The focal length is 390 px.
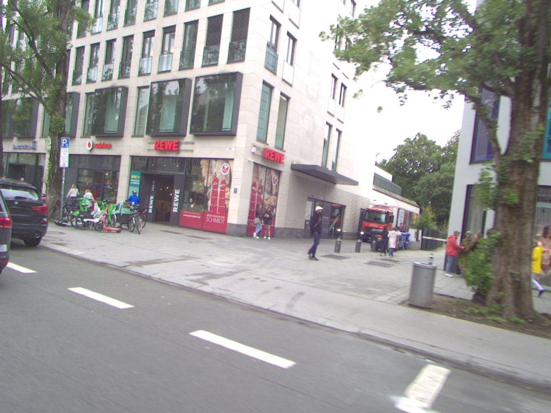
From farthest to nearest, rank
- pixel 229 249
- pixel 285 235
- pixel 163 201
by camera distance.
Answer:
1. pixel 163 201
2. pixel 285 235
3. pixel 229 249

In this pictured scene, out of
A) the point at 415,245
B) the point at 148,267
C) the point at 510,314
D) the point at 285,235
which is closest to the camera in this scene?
the point at 510,314

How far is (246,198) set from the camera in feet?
68.2

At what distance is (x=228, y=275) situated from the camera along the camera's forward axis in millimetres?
9132

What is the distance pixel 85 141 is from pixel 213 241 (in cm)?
1699

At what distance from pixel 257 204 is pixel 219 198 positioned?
83.1 inches

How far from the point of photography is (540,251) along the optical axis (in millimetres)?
11377

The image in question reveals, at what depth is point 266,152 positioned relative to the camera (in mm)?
21553

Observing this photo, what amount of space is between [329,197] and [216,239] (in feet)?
46.6

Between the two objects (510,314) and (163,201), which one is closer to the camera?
(510,314)

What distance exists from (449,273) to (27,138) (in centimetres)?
3377

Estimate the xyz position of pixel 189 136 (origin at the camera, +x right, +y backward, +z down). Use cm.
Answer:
(-498, -2269, -385)

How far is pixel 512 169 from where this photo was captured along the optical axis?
7.77 meters

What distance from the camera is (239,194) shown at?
2042 cm

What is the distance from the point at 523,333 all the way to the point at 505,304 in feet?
3.93

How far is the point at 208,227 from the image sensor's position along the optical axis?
21.6 metres

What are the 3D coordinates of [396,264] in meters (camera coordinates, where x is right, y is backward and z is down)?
(5.10, -16.36, 2.36)

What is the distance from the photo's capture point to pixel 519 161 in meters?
7.72

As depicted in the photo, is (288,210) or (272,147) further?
(288,210)

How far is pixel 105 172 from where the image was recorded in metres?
27.3

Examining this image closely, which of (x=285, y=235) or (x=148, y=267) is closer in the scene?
(x=148, y=267)

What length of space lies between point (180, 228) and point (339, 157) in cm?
1472

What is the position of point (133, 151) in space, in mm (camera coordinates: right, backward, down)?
(-9073, -25312, -3385)
